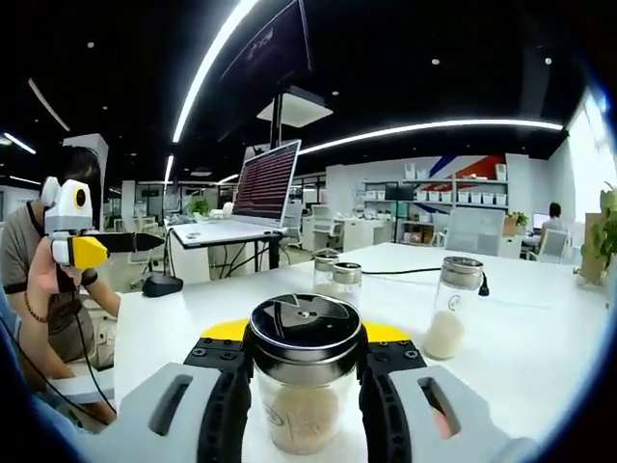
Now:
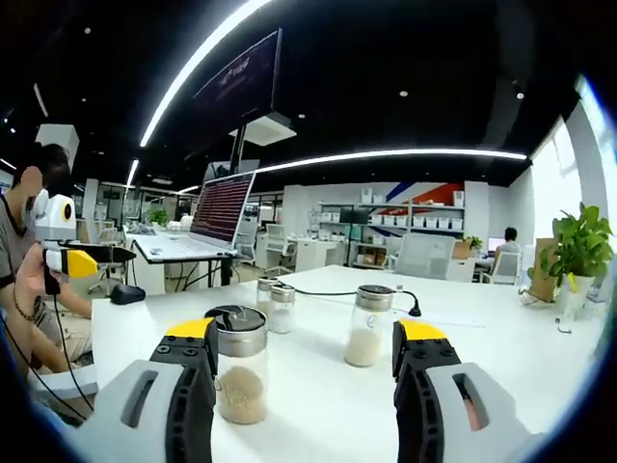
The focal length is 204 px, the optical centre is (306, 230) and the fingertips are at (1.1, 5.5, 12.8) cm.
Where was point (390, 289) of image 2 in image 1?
[478, 262]
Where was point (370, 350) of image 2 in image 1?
[453, 338]
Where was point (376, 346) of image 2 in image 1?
[459, 333]
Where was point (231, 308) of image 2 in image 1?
[284, 298]
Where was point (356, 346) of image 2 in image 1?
[438, 334]
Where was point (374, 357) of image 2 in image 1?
[457, 347]
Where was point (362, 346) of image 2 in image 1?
[444, 334]
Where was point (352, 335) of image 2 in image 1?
[434, 319]
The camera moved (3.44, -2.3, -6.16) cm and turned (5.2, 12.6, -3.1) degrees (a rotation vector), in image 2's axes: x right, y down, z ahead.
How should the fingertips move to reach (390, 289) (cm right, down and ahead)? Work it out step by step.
Same point in image 1: (478, 262)
Lens distortion: too large to triangulate
Estimated depth: about 27.5 cm
Right of the camera: about 12.4 cm
Down from the camera: about 8.7 cm
From the fingertips = (right, down, depth) - fingertips = (12.4, 8.7, 27.5) - (1.1, 5.5, 12.8) = (11.3, 3.2, 14.7) cm
Between the fingers? no
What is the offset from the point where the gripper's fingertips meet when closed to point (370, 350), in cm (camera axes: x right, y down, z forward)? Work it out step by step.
Same point in image 1: (453, 338)
Lens distortion: too large to triangulate
Estimated depth: about 24.9 cm
Right of the camera: about 9.3 cm
Down from the camera: about 17.4 cm
From the fingertips = (right, down, depth) - fingertips = (9.3, 17.4, 24.9) - (1.1, 5.5, 12.8) = (8.2, 11.9, 12.1) cm
Between the fingers? no
